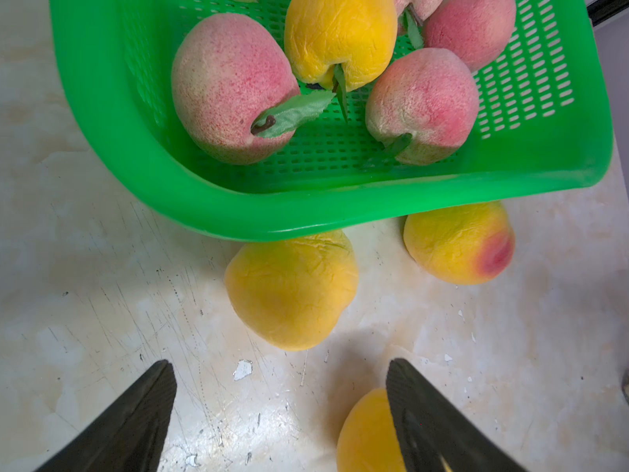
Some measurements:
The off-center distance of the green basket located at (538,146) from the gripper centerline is 9.6 in right.
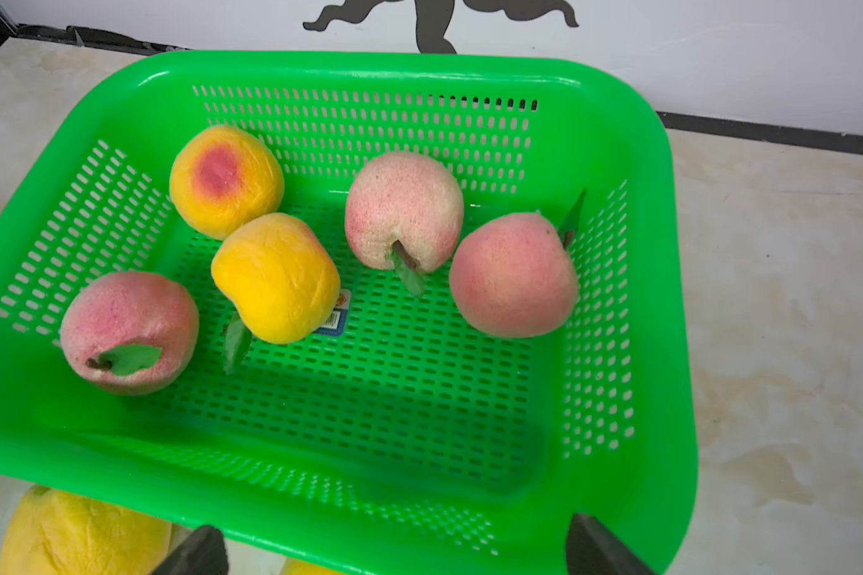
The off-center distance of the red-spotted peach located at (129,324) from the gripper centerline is 6.2 in left.
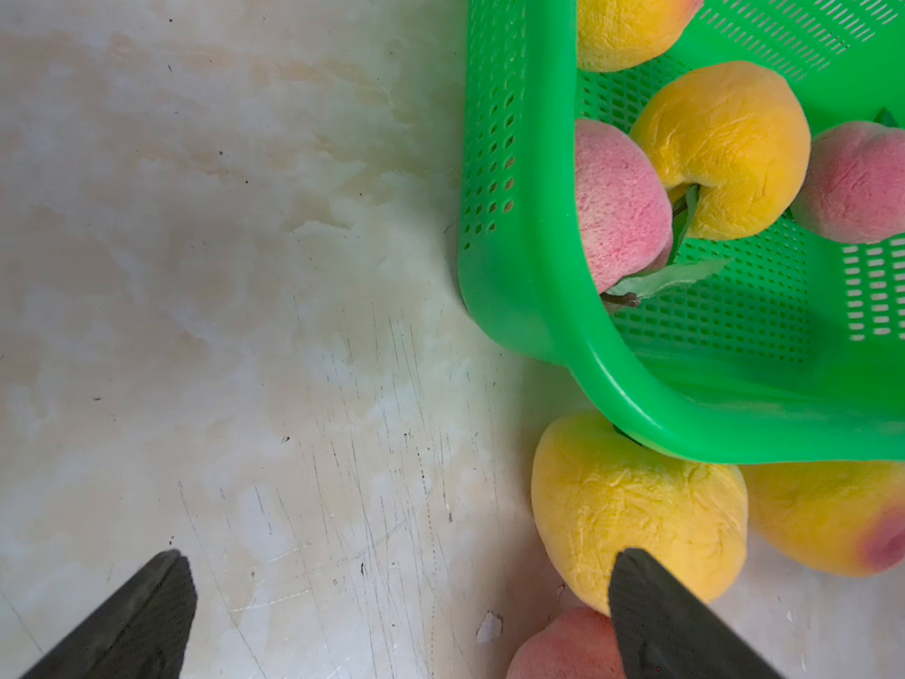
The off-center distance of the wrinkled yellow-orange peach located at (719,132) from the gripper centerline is 5.5 in right.
